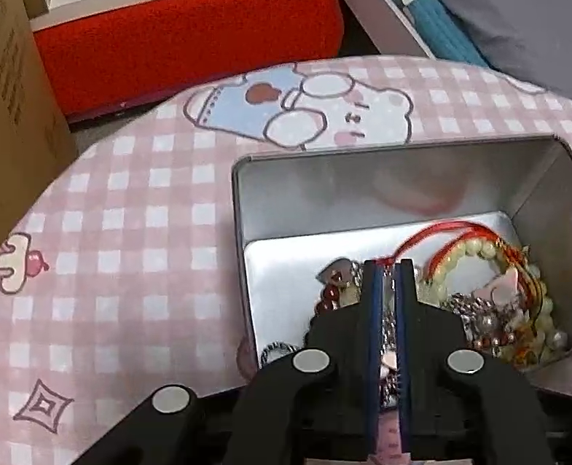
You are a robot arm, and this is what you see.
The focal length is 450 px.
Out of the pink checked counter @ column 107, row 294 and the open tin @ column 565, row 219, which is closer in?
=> open tin
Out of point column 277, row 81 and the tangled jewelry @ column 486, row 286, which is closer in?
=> tangled jewelry @ column 486, row 286
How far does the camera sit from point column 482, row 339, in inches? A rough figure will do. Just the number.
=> 7
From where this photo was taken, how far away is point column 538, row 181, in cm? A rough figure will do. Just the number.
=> 19
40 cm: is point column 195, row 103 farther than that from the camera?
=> no
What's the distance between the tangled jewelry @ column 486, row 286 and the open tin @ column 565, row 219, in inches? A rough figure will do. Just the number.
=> 2
